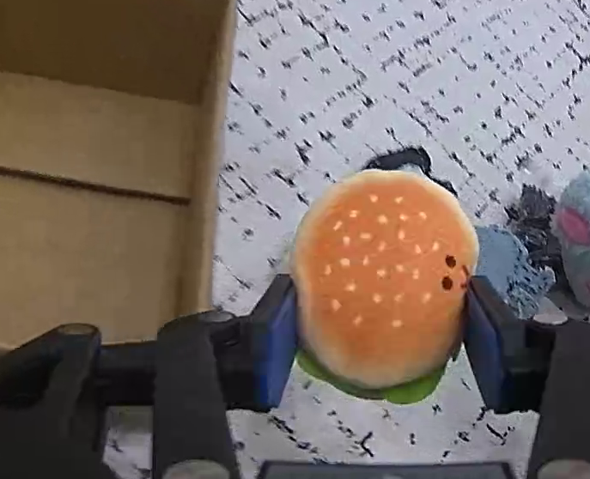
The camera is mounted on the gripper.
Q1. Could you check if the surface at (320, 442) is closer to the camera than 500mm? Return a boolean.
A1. true

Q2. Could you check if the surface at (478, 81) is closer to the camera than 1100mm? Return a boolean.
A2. true

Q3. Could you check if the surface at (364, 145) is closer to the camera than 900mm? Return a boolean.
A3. true

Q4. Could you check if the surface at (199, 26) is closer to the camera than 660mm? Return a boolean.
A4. true

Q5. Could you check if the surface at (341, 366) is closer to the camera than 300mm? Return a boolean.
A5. true

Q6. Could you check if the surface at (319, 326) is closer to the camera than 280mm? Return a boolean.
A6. true

